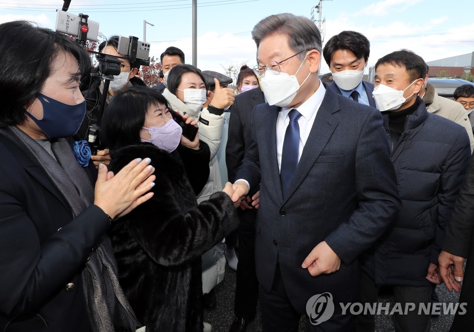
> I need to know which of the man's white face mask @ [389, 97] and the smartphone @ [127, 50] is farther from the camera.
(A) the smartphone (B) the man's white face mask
(A)
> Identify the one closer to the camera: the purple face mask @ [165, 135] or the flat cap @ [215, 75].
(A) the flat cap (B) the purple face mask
(B)
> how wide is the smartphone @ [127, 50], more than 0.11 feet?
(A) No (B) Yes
(B)
